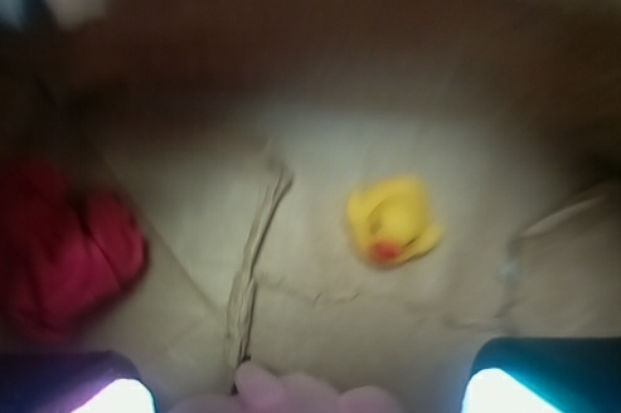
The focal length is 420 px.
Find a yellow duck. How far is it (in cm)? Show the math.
Pixel: (392, 222)
Opposite edges: (350, 237), (430, 206)
Apparent size = sqrt((430 - 350)**2 + (237 - 206)**2) = 86 px
Physical size ~ 3.2 cm
Distance = focal length * physical size / apparent size = 420 * 3.2 / 86 = 15.6 cm
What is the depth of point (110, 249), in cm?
13.6
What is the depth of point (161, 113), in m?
0.165
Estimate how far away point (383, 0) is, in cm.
12.7
